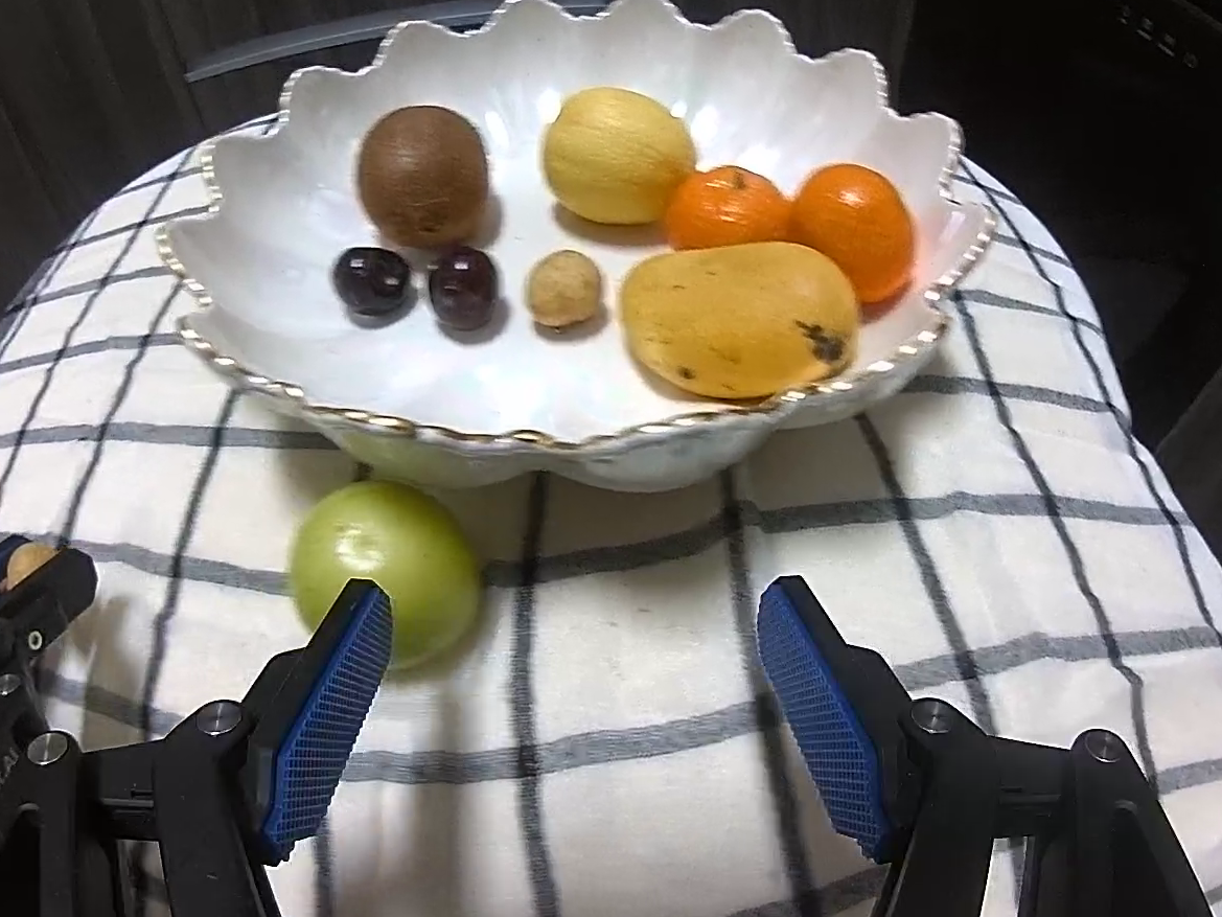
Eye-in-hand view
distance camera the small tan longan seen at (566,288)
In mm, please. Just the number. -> 206
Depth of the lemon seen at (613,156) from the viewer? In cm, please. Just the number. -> 22.0
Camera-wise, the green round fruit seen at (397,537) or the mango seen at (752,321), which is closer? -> green round fruit
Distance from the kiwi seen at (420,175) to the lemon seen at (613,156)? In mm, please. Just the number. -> 71
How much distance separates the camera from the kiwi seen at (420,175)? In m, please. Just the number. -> 0.221
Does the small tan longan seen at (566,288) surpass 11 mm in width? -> Yes.
